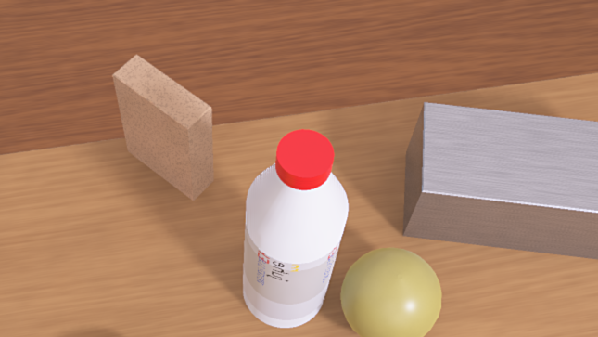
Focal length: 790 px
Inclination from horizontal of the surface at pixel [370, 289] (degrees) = 36 deg
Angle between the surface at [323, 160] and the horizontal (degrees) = 0 deg
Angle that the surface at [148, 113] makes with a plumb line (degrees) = 0 deg
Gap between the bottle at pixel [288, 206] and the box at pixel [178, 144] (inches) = 2.7 in
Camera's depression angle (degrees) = 58 deg
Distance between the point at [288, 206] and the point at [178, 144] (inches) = 5.6 in
